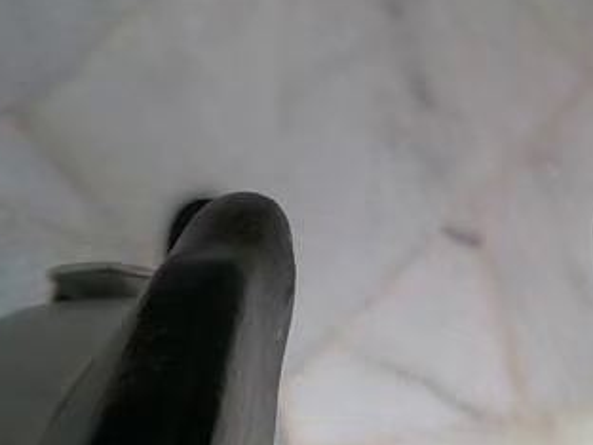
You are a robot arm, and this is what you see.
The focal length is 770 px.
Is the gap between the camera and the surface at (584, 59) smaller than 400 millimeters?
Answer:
nope
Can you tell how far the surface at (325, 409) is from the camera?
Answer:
Close to 662 millimeters.
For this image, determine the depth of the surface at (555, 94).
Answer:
Estimated at 648 millimeters.
